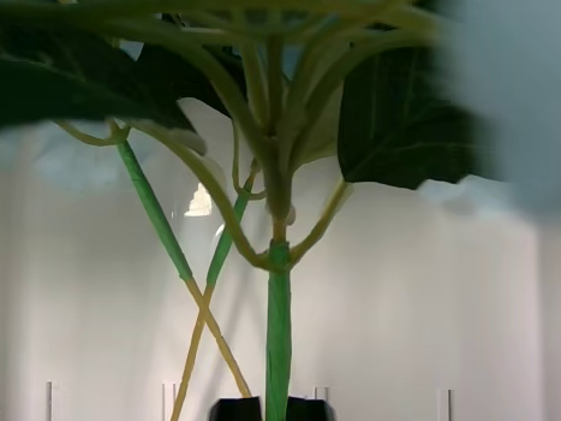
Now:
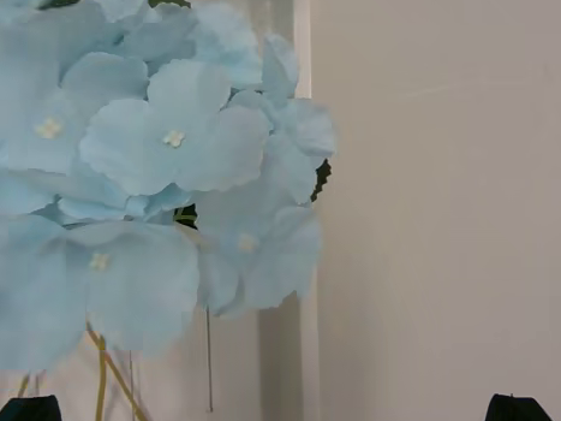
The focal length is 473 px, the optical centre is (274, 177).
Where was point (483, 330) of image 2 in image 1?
out of view
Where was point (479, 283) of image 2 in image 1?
out of view
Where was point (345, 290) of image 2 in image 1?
out of view
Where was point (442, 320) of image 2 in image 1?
out of view
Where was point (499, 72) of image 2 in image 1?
out of view
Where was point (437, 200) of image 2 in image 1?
out of view
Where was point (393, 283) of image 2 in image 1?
out of view
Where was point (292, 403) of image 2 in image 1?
out of view
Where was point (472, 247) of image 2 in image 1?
out of view
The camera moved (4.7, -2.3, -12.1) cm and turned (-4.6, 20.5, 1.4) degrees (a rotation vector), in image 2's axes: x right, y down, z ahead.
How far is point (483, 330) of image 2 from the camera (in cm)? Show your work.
Same point in image 1: out of view, so can't triangulate
Depth ~ 39.5 cm
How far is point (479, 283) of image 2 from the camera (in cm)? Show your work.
Same point in image 1: out of view, so can't triangulate
Depth ~ 39.3 cm
